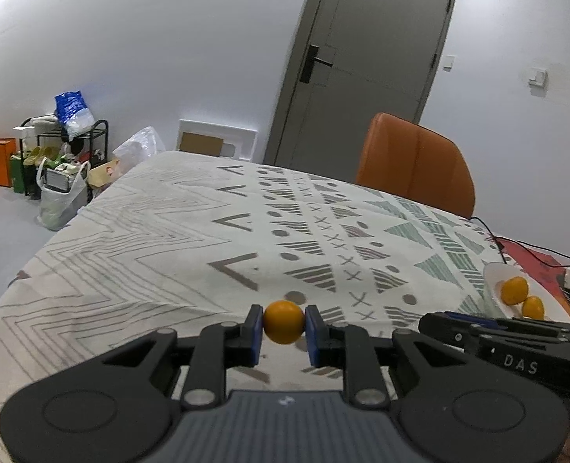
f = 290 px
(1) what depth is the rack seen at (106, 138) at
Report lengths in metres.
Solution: 1.472 m
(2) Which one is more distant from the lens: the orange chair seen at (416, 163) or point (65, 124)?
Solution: point (65, 124)
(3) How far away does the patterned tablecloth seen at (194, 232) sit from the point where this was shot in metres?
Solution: 0.282 m
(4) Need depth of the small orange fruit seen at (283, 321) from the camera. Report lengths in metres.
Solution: 0.130 m
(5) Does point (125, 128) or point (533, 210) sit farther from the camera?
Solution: point (125, 128)
